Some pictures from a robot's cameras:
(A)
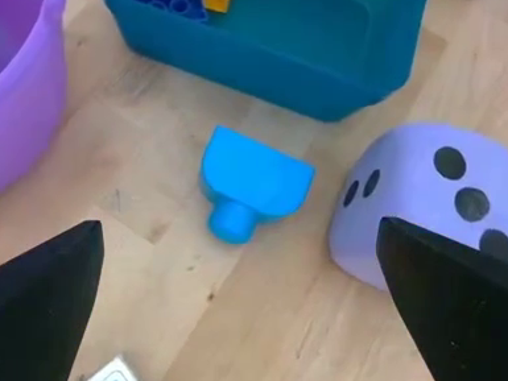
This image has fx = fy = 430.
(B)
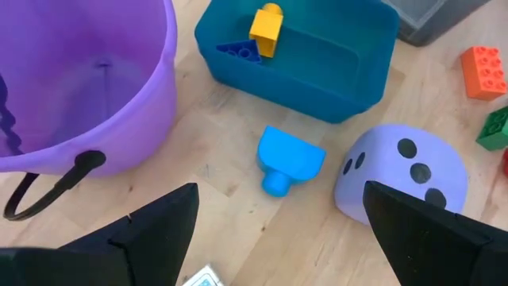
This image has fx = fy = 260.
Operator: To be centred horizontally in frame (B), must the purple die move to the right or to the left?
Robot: left
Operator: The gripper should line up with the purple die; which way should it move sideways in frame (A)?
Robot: right
